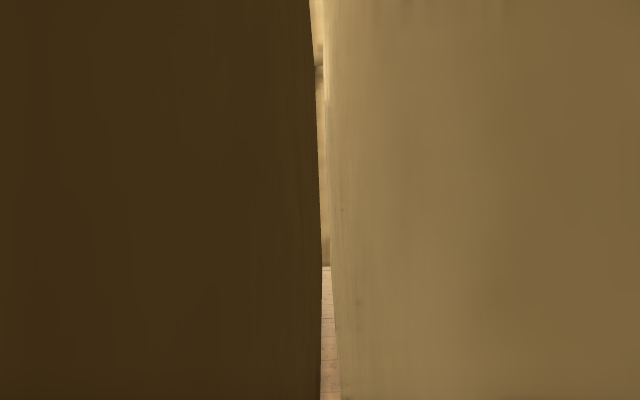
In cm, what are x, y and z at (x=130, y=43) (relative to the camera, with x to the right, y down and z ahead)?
(-5.9, -4.9, 9.9)

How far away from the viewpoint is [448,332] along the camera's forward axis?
109mm

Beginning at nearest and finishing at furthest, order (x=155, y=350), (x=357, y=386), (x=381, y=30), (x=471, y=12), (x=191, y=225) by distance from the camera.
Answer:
(x=471, y=12), (x=155, y=350), (x=191, y=225), (x=381, y=30), (x=357, y=386)

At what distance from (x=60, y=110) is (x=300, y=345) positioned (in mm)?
637

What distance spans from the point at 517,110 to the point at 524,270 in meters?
0.033

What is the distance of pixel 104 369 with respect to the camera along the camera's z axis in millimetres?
82

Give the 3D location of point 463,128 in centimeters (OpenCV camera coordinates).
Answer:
(4.2, -2.1, 9.2)

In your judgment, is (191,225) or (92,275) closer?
(92,275)

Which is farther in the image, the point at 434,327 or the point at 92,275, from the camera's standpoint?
the point at 434,327

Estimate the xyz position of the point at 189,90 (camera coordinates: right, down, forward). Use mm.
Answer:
(-59, -49, 142)

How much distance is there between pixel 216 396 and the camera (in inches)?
6.34

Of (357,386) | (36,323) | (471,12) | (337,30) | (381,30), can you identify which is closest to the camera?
(36,323)

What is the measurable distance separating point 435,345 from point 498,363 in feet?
0.160

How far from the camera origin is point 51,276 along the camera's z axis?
0.067m

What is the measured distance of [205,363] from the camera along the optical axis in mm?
149

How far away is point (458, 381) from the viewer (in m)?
0.102

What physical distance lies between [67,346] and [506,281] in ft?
0.330

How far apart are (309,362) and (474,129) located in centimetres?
92.0

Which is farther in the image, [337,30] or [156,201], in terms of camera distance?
[337,30]

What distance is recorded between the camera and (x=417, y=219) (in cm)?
14.1

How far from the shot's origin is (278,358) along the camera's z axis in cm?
35.7

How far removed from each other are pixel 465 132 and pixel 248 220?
18.3 cm

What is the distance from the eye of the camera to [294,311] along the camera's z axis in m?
0.542
